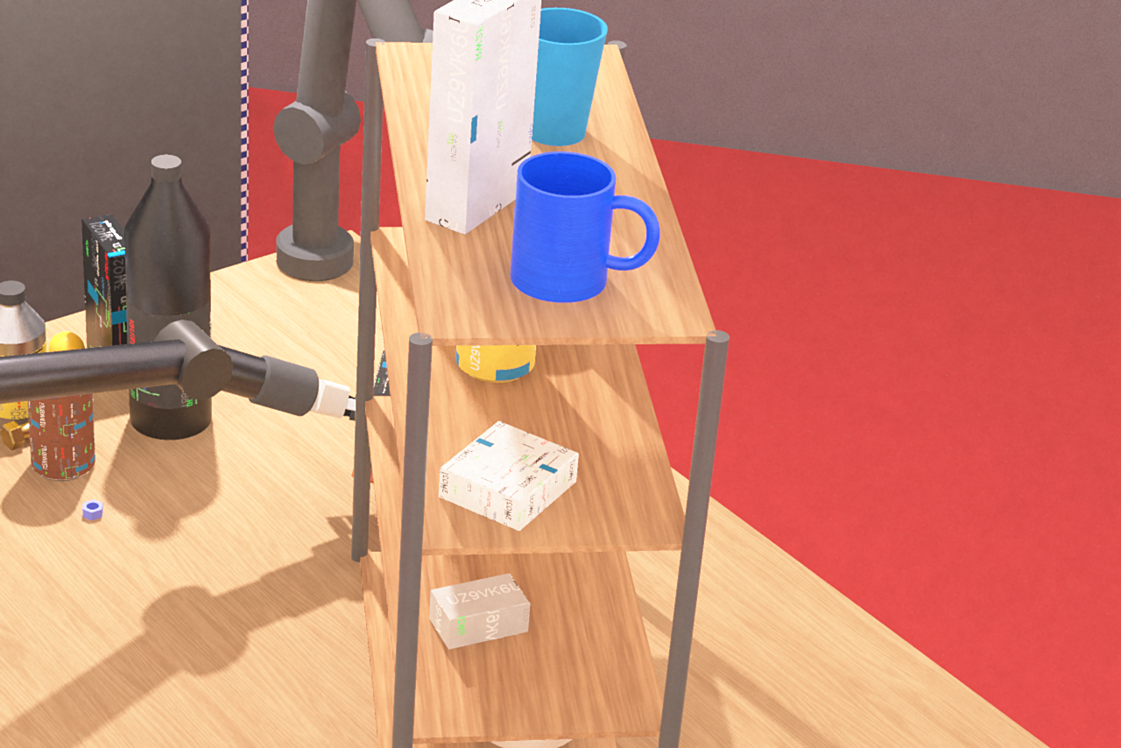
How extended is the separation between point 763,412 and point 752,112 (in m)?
1.01

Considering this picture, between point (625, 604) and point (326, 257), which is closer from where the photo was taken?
point (625, 604)

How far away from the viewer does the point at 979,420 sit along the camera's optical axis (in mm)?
4310

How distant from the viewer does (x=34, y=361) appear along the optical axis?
2.23m

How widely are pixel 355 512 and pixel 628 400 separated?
0.48 m

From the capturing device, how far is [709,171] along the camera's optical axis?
5048 mm

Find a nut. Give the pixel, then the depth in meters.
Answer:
(92, 510), 2.486 meters

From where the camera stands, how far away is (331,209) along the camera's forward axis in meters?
2.90

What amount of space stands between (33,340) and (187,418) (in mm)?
181

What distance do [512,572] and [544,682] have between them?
151 millimetres

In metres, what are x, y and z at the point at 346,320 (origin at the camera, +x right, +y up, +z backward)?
(-0.249, 0.063, -2.853)

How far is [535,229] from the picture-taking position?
178.1 centimetres

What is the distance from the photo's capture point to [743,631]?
7.896 ft

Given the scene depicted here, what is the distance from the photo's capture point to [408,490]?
1.81 metres

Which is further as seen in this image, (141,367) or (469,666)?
(141,367)

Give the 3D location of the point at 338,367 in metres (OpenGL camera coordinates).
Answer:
(-0.250, 0.007, -2.765)

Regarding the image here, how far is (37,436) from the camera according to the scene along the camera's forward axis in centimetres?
251.6

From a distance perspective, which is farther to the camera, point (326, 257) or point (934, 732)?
point (326, 257)
